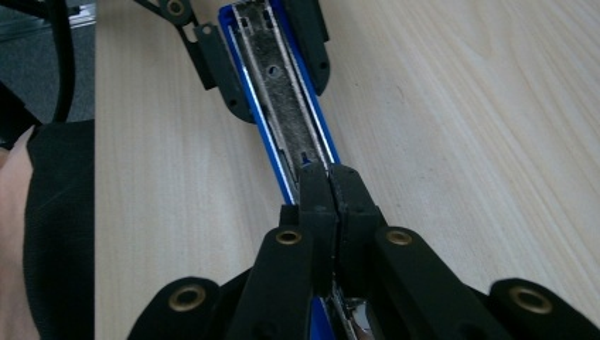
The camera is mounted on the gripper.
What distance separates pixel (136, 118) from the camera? 18.5 centimetres, roughly.
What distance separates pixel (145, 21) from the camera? 21.4 centimetres, roughly.
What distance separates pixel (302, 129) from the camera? 10.7 centimetres, roughly.
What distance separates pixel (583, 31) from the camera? 18.8 centimetres, roughly.
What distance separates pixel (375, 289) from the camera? 7.5 centimetres, roughly.
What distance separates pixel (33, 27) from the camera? 111.9 centimetres, roughly.
